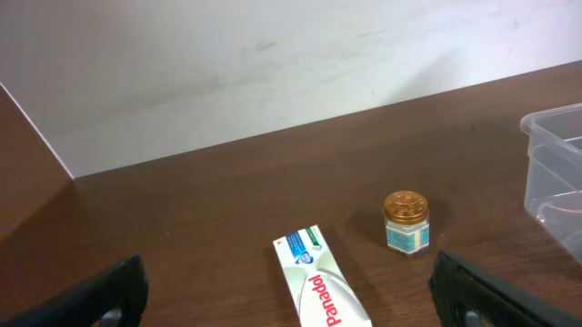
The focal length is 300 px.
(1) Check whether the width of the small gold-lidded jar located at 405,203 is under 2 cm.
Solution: no
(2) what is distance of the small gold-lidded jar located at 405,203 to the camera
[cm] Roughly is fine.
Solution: 28 cm
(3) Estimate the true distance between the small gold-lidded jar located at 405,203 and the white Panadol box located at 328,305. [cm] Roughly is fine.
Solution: 12 cm
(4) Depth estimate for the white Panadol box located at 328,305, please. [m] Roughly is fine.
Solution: 0.23 m
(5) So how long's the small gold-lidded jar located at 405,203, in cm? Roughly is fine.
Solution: 6 cm
